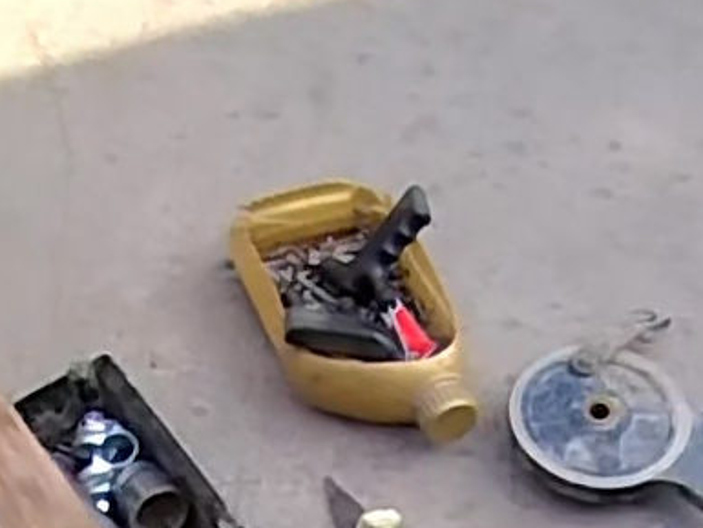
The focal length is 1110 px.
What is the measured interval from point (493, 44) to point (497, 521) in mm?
479

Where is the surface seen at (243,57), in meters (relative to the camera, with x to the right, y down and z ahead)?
(-0.102, -0.196, 1.055)

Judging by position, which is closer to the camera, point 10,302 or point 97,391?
point 97,391

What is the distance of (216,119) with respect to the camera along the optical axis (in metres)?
1.027

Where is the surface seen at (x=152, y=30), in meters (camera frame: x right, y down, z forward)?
(-0.204, -0.240, 1.147)

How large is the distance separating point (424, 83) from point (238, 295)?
0.282 meters

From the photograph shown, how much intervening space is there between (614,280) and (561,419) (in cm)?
16.4

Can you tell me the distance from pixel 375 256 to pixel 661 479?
26.7cm

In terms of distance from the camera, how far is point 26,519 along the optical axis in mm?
348

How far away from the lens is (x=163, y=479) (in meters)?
0.724

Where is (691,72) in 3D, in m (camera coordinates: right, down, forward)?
(0.301, -0.170, 0.957)

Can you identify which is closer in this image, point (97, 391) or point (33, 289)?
point (97, 391)

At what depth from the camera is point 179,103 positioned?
3.398 ft

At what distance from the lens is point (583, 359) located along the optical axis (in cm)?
77.3

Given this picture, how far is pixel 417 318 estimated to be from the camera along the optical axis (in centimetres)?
84.3

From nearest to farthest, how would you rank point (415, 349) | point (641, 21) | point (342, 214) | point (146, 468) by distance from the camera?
point (146, 468) → point (415, 349) → point (342, 214) → point (641, 21)

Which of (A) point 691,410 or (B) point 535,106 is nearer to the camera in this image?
(A) point 691,410

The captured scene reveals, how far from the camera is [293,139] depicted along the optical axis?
992 millimetres

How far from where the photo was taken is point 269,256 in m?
0.902

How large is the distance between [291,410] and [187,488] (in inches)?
4.99

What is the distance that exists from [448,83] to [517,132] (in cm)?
10.7

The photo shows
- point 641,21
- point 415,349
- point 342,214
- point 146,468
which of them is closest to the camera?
point 146,468

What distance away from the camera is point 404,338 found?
817mm
